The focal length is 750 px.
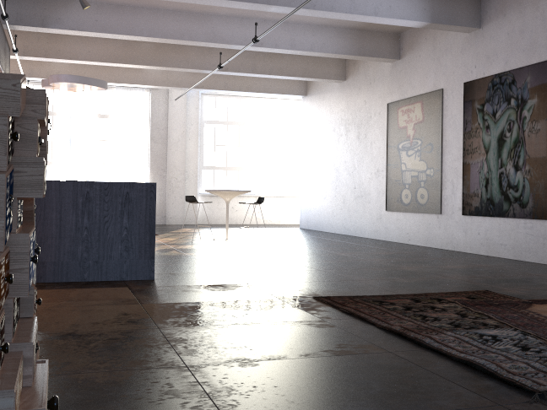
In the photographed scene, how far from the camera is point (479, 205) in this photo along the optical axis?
11.1 meters

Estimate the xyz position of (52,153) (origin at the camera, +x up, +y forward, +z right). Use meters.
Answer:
(1.39, 20.63, -5.84)

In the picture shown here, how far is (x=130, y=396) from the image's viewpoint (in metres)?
3.23

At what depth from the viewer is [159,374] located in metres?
3.62

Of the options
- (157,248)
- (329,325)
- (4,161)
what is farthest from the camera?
(157,248)

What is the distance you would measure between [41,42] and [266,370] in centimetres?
1285

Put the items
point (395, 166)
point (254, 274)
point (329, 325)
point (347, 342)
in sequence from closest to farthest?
point (347, 342) → point (329, 325) → point (254, 274) → point (395, 166)

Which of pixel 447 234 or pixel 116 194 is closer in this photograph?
pixel 116 194

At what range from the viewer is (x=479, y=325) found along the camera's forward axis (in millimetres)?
4811

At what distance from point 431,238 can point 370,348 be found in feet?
28.7

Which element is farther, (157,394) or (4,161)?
(157,394)

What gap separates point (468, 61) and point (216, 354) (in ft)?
28.6

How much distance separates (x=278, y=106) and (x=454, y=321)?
1791 centimetres

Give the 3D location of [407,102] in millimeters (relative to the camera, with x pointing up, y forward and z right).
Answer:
(1898, 13617, 2469)

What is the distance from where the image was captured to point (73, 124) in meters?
20.7

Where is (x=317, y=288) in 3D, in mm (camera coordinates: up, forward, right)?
(-768, 6929, 413)

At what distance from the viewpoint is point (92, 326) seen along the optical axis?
195 inches

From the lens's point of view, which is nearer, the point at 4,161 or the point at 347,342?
the point at 4,161

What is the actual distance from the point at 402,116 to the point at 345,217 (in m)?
3.51

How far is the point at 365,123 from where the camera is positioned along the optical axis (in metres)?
15.6

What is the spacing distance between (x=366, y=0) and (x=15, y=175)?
8.61 meters

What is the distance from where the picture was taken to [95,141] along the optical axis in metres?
20.9

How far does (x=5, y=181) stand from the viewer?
2.45 m
